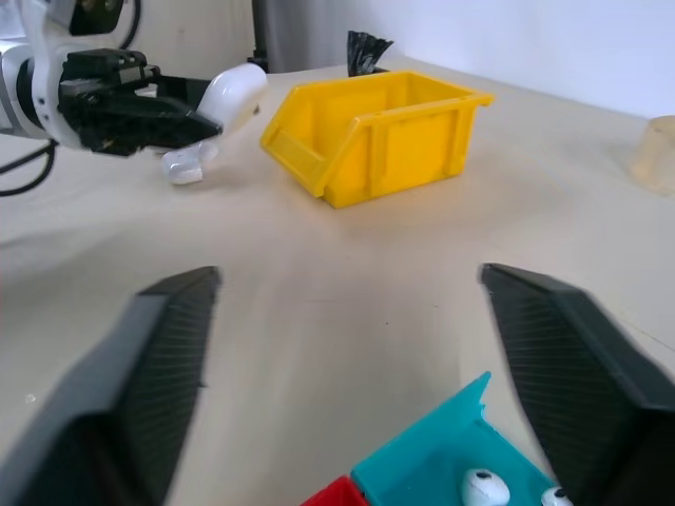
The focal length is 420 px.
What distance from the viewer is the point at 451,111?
1.226 feet

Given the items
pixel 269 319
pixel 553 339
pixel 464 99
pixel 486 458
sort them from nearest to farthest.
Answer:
pixel 553 339, pixel 486 458, pixel 269 319, pixel 464 99

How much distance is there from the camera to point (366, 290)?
0.293m

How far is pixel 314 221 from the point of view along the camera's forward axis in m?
0.366

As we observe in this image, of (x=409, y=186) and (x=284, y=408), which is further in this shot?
(x=409, y=186)

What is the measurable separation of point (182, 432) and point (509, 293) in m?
0.071

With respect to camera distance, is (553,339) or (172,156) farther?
(172,156)

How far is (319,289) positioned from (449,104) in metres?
0.207

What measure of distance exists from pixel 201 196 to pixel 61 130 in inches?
5.97

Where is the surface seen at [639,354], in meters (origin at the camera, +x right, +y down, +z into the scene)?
(0.047, 0.016, 0.063)

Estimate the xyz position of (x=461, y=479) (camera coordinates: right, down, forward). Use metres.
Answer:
(0.054, 0.095, 0.171)

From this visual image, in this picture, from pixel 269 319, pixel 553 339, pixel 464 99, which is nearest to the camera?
pixel 553 339

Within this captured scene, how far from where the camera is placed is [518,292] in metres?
0.086

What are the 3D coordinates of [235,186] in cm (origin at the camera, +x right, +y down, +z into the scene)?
(-9.7, -6.7, 42.3)

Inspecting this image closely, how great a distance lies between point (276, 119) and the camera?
0.414 m

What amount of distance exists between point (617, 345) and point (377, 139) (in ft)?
0.974

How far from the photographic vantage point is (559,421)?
0.069 meters

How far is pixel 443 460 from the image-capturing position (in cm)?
17.9

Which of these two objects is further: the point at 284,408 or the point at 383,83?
the point at 383,83

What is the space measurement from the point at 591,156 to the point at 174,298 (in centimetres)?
53.9

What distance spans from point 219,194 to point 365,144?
0.157 meters

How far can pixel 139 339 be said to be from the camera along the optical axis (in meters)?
0.064

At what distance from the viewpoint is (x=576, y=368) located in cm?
6.6
